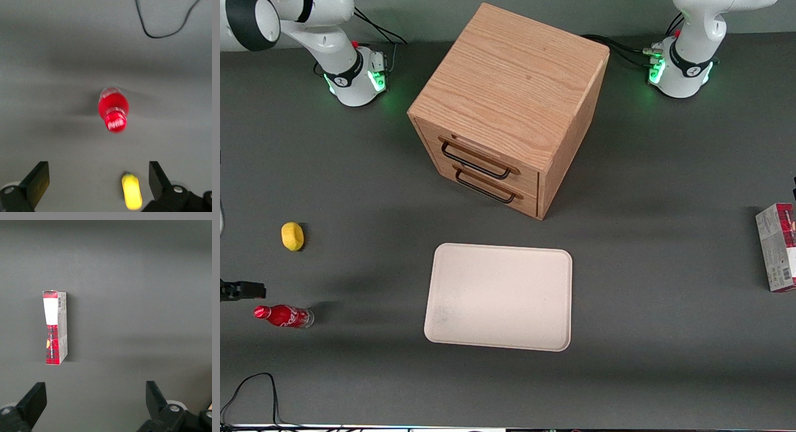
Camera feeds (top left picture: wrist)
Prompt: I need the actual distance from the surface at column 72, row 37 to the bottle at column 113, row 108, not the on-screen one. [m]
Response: Around 0.213 metres.

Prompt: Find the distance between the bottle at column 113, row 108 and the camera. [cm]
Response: It's about 22.3 centimetres away.

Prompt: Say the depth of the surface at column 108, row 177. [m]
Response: About 0.427 metres from the camera.

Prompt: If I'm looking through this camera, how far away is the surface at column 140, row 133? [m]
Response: 0.403 metres, roughly.

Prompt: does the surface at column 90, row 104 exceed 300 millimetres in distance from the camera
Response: Yep

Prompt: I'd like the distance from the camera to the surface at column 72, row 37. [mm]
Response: The depth is 355 millimetres.

